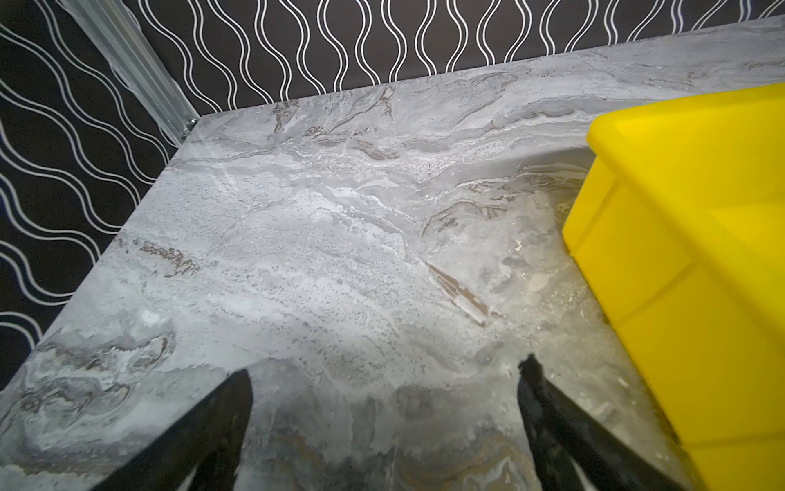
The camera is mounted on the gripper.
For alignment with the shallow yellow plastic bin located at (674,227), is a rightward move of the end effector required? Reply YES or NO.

YES

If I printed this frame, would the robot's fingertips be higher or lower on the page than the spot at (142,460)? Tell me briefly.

The robot's fingertips are higher in the frame.

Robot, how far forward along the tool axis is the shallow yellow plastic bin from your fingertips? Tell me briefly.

Still 25 mm.

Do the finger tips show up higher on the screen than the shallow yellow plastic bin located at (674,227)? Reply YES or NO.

NO.

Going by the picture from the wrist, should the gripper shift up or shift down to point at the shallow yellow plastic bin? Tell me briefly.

In the picture, up.

